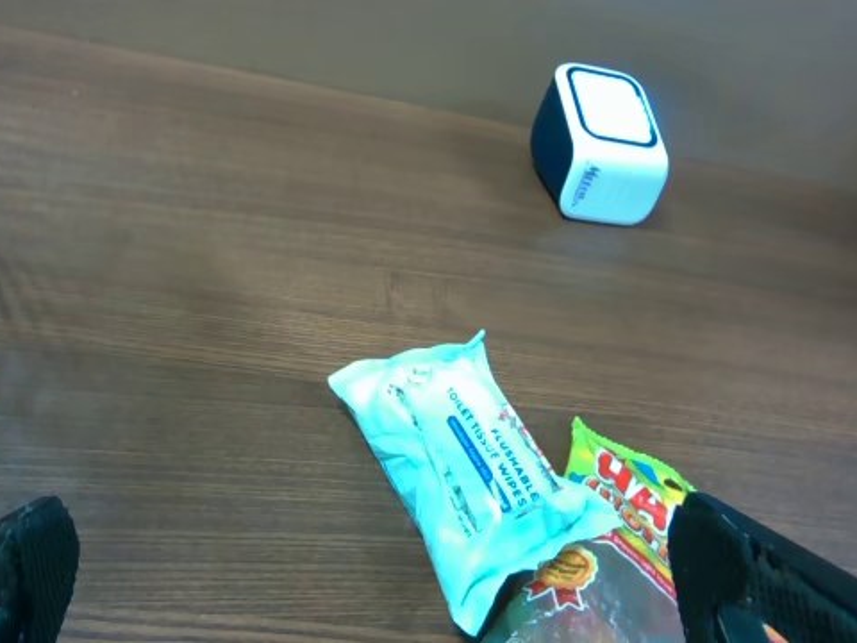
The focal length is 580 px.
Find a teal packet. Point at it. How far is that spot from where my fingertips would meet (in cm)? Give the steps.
Where the fingertips would meet: pixel (371, 528), depth ≈ 9.5 cm
Teal packet: pixel (500, 511), depth ≈ 22.0 cm
Ahead = object depth - fingertip depth = 22.0 - 9.5 = 12.5 cm
Right of the fingertips ≈ 4.8 cm
Down from the fingertips ≈ 3.8 cm
Straight-line distance = √(ahead² + right² + down²) = √(12.5² + 4.8² + 3.8²) = 13.9 cm
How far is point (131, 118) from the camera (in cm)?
45.8
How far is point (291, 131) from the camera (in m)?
0.50
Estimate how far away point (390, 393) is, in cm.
26.5
